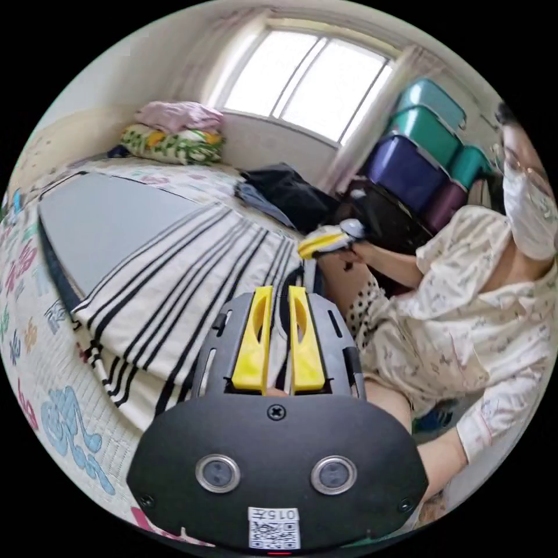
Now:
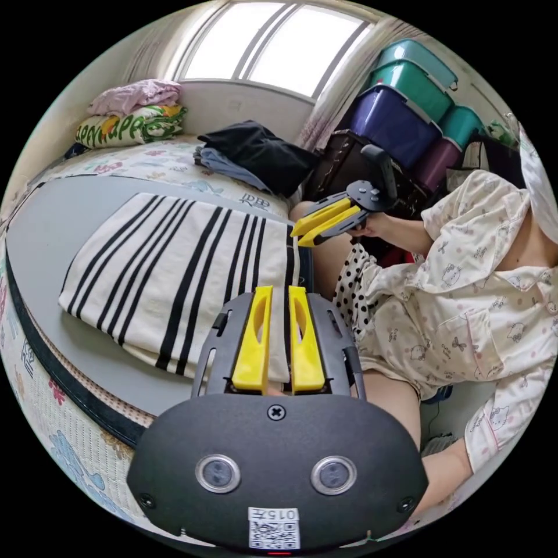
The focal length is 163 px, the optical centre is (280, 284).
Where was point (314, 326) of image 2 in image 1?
moved
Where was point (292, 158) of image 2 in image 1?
[315, 202]
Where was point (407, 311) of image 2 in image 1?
[402, 334]
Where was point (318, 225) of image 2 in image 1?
moved
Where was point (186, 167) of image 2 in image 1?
[226, 197]
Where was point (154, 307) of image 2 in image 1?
[209, 302]
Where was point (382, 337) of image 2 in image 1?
[379, 354]
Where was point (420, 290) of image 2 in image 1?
[411, 318]
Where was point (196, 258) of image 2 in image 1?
[242, 274]
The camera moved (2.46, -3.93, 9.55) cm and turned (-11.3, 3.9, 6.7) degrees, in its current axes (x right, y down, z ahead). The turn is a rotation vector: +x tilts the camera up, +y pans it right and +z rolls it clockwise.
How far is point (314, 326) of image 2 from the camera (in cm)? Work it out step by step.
Match in image 1: it moved, so can't triangulate
Depth: about 8.7 cm
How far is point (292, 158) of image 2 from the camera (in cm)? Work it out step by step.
Match in image 1: (315, 202)
Lens distortion: too large to triangulate
Depth: about 59.8 cm
